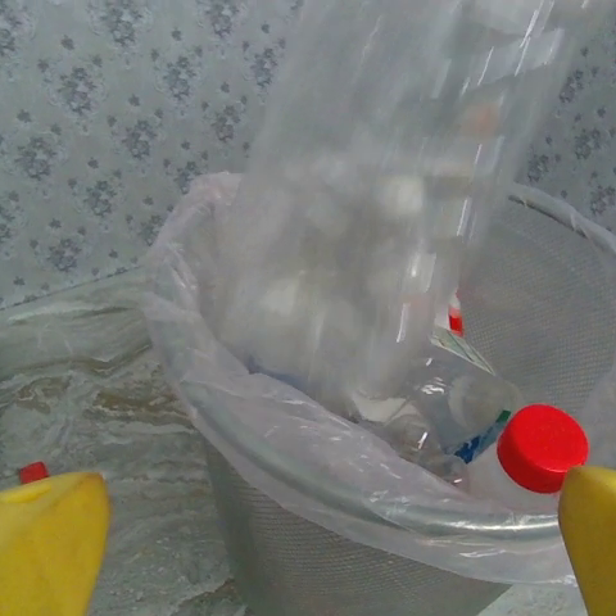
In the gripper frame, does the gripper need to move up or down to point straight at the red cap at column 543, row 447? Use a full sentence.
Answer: In the gripper's own frame, the vertical direction toward the red cap at column 543, row 447 is down.
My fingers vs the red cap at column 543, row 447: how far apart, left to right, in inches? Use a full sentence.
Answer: The horizontal offset in the image from the tool tip to the red cap at column 543, row 447 is 3.1 in to the right.
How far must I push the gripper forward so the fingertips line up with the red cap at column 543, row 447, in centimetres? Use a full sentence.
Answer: The gripper's remaining advance to be level with the red cap at column 543, row 447 is 7.8 cm.
